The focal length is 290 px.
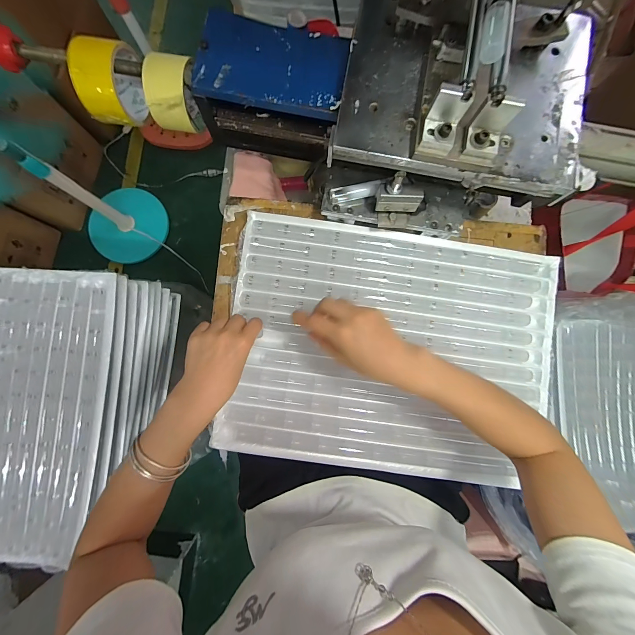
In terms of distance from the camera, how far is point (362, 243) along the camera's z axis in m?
0.422

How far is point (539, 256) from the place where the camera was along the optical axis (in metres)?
0.420

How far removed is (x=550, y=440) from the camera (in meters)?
0.293

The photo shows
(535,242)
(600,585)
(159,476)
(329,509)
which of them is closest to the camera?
(600,585)

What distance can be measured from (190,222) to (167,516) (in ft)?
3.385

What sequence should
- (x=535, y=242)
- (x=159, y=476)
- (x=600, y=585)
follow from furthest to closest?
(x=535, y=242) → (x=159, y=476) → (x=600, y=585)

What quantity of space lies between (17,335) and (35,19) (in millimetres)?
951

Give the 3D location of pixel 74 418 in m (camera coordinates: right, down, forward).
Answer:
(-0.396, 0.165, 0.472)

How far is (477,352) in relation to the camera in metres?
0.408

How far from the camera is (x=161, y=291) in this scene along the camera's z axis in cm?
66.1

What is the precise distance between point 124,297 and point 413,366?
518 mm

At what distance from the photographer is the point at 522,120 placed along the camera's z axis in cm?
30.6

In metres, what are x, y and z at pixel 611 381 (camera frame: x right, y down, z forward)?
(0.651, 0.141, 0.639)

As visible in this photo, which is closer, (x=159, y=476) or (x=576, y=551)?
(x=576, y=551)

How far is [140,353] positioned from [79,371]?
112mm

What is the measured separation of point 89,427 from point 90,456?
4.6 centimetres

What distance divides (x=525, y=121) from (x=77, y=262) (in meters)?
1.359

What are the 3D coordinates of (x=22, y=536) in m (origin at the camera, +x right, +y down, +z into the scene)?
(-0.459, 0.340, 0.449)

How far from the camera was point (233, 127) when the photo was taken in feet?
1.202

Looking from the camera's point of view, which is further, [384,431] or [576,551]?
[384,431]

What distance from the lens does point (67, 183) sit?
783 mm

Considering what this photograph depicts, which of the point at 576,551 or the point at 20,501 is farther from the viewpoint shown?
the point at 20,501

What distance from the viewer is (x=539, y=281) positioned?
0.424 metres
